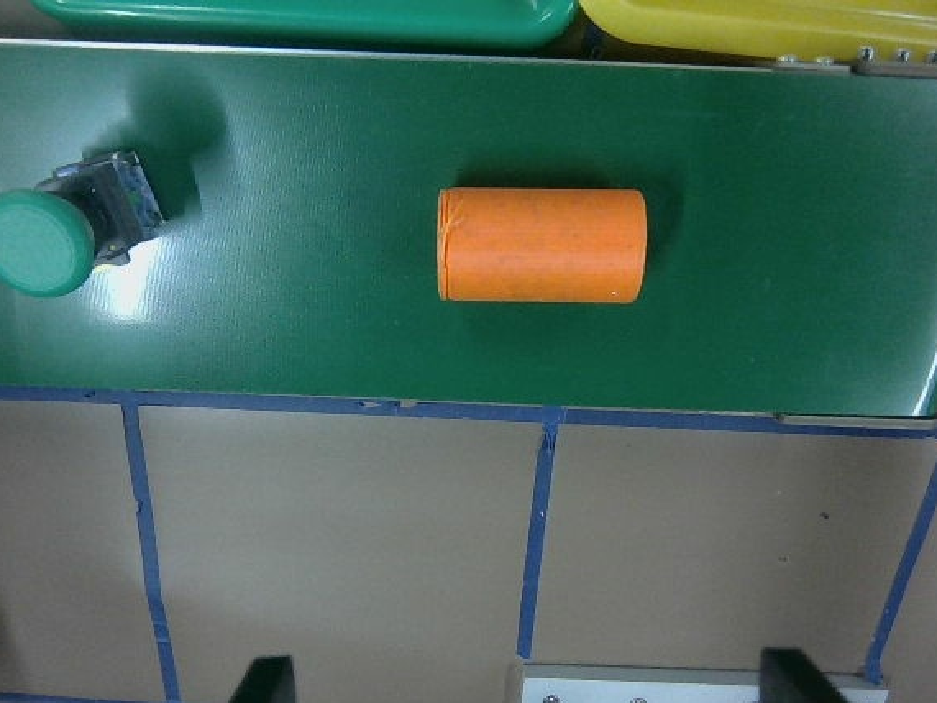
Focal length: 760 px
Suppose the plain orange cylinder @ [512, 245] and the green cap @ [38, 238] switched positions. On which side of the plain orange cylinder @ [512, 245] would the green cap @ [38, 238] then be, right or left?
right

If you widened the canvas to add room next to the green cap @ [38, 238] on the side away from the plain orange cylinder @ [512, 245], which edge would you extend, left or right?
left

